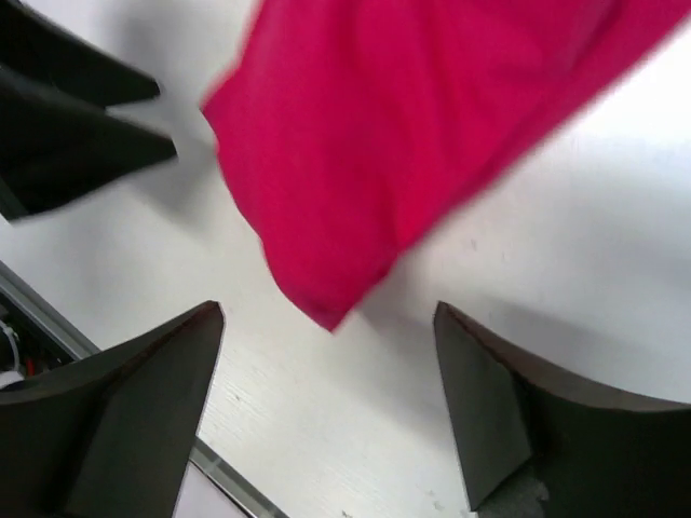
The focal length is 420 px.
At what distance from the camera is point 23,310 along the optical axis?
46.9cm

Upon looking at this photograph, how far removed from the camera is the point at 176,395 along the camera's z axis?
10.8 centimetres

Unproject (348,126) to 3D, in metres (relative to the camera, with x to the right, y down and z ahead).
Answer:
(0.001, -0.059, 0.181)

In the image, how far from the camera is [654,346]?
0.164 meters

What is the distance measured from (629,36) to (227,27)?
0.200 meters

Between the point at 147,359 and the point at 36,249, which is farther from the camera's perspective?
the point at 36,249

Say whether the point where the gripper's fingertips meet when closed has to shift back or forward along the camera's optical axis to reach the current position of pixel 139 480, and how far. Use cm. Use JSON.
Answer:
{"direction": "back", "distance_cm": 6.0}

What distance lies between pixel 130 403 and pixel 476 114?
0.154 metres

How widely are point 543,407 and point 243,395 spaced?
0.887ft

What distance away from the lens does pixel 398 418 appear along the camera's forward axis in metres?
0.237

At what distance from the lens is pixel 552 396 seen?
7.1 centimetres

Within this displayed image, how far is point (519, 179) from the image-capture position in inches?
6.96

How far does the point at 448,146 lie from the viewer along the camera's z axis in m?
0.172

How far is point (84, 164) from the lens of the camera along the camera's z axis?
21.3cm

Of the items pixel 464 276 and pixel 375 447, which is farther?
pixel 375 447

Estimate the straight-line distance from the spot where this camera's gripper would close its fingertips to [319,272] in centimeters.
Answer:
4.5

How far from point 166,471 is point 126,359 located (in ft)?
0.108

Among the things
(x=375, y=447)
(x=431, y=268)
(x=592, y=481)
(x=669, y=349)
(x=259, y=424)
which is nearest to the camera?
(x=592, y=481)

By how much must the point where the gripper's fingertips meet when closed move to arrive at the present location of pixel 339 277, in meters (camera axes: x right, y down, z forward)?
(0.003, -0.011, 0.043)

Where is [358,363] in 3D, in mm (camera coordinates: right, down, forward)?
(8, 56, 244)

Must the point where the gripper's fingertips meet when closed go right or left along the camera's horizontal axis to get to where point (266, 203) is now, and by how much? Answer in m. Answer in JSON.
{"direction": "left", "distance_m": 0.029}

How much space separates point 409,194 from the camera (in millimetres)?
185

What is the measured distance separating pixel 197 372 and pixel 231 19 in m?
0.206

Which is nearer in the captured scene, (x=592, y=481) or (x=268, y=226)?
(x=592, y=481)

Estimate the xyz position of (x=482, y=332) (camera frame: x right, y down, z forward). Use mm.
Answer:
(36, 18, 112)

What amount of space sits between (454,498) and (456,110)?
20.0 centimetres

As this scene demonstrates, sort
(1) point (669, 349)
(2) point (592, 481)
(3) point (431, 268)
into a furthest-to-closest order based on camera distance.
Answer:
(3) point (431, 268)
(1) point (669, 349)
(2) point (592, 481)
